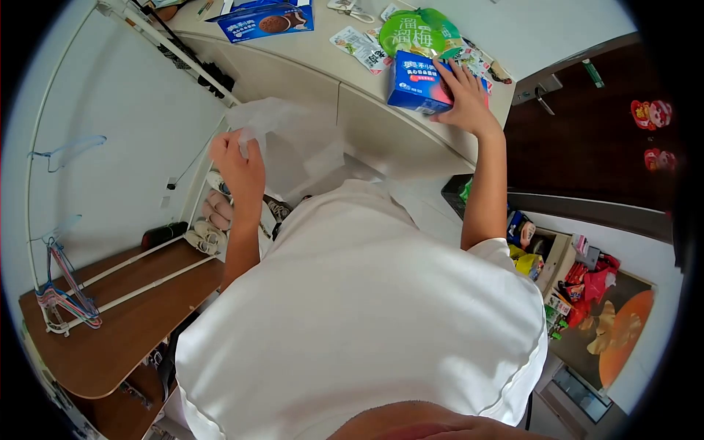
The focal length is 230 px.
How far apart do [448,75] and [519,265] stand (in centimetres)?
134.0

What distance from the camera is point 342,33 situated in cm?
41.3

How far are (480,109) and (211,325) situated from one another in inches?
20.55

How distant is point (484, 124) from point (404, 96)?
166 millimetres

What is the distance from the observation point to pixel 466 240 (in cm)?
41.2

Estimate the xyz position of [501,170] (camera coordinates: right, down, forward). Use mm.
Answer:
(278, -80, 325)

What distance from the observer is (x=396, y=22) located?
384 mm

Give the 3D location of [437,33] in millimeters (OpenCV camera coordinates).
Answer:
(221, -430, 370)

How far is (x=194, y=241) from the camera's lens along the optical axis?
4.284 ft

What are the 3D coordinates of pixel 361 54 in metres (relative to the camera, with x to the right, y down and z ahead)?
(0.041, -0.366, 0.420)

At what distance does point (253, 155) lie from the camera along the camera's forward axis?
1.117 feet

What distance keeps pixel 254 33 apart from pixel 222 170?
1.190 ft

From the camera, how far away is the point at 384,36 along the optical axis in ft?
1.327

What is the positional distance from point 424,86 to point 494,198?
248mm

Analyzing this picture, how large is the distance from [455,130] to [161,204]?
157.5 centimetres

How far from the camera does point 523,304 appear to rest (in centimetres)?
18.1

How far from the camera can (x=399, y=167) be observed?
155.8cm

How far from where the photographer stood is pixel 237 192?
0.352 m

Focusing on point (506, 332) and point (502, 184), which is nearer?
point (506, 332)
